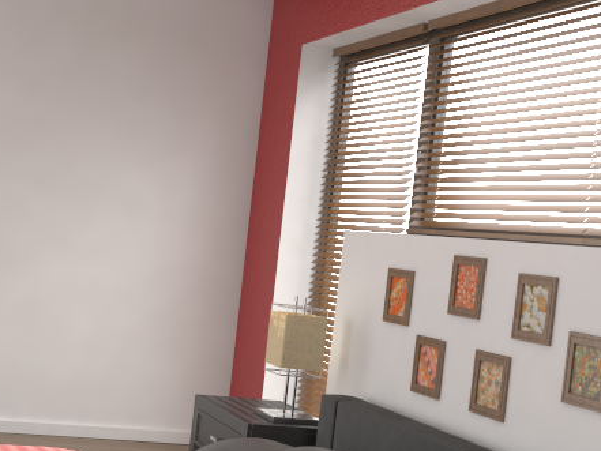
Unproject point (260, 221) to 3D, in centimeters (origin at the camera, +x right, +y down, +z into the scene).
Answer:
(-21, -2, 630)

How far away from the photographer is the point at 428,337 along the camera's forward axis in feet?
14.0

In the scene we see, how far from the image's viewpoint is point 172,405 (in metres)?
6.35

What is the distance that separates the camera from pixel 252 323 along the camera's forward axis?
20.5 ft

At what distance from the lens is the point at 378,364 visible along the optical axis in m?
4.61

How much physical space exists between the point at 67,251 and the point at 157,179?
607 millimetres

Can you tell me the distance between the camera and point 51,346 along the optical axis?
20.0 feet

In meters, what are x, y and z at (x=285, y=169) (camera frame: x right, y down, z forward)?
(-0.08, -0.28, 6.05)

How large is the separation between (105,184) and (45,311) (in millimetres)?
723

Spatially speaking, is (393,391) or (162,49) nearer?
(393,391)

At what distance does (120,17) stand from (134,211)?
3.30 feet

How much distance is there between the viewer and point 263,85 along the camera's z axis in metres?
6.49

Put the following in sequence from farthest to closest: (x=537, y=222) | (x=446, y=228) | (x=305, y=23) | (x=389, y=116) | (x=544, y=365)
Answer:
(x=305, y=23)
(x=389, y=116)
(x=446, y=228)
(x=537, y=222)
(x=544, y=365)

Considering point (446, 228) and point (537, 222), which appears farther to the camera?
point (446, 228)

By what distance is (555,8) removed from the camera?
438 cm

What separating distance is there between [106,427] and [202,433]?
1281mm

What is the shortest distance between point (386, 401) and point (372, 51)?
1.92 meters

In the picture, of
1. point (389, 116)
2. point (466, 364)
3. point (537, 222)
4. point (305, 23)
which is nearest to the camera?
point (466, 364)

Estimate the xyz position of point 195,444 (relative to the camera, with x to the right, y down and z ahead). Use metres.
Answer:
(-0.45, 0.95, 5.17)

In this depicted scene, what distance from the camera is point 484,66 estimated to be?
15.8ft

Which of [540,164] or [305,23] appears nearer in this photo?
[540,164]

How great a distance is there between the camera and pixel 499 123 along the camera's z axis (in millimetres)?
4538

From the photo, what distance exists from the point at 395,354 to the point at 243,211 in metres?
2.16
